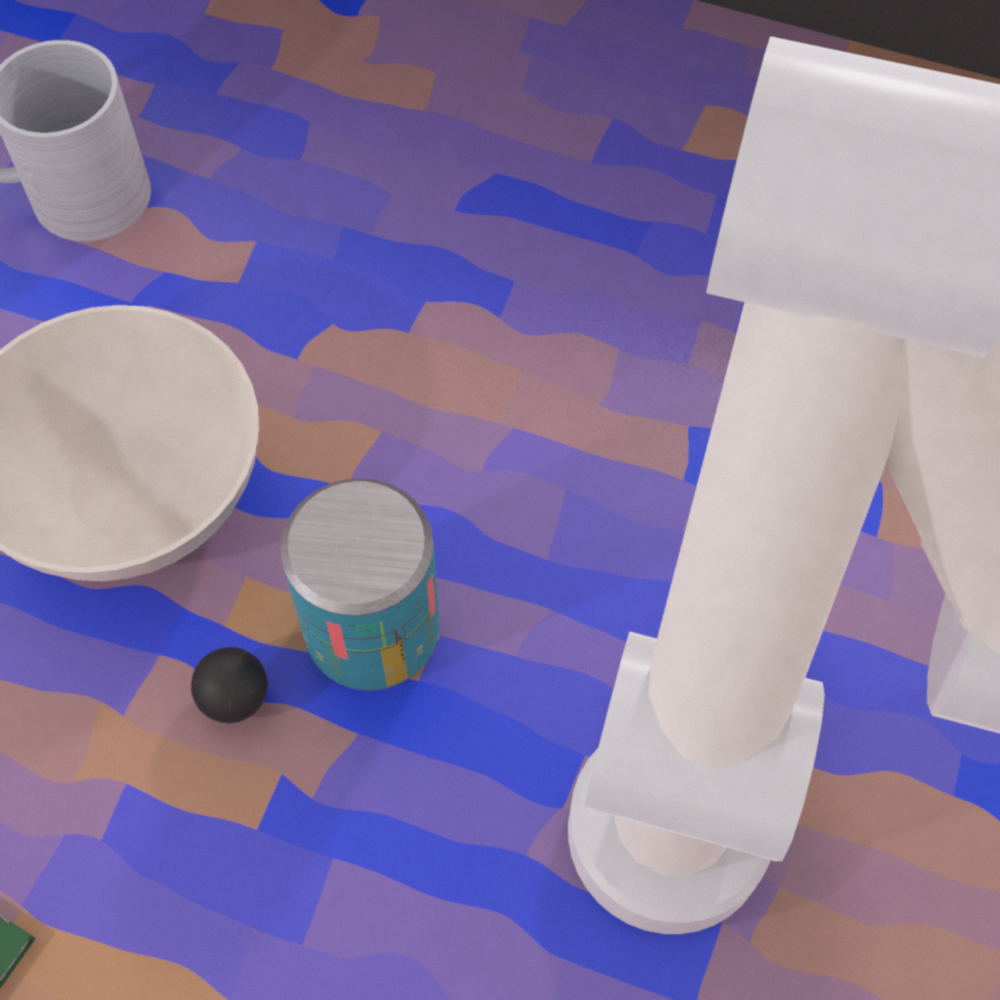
Distance from camera: which is greater, the can seen at (x=363, y=582) or the bowl seen at (x=120, y=441)? Answer in a sentence.
=> In terms of distance to the camera, between the can seen at (x=363, y=582) and the bowl seen at (x=120, y=441) the larger belongs to the bowl.
Now find how far the ball seen at (x=229, y=685) is from the can seen at (x=363, y=582). (in centimeters) Answer in a sentence.
=> The segment joining the can seen at (x=363, y=582) and the ball seen at (x=229, y=685) has a length of 10.5 cm.
Tell me whether the point at (x=983, y=348) is closer to the camera than the ball seen at (x=229, y=685).
=> yes
How far does the camera sit from the point at (x=903, y=270) (centimeters)? Answer in a sentence.
=> Relative to the camera, the point at (x=903, y=270) sits at a depth of 40.5 cm.
Depth of the point at (x=176, y=450) from the viewer (centimeters)? Answer in a sentence.
=> From the lens, the point at (x=176, y=450) is about 84.7 cm away.
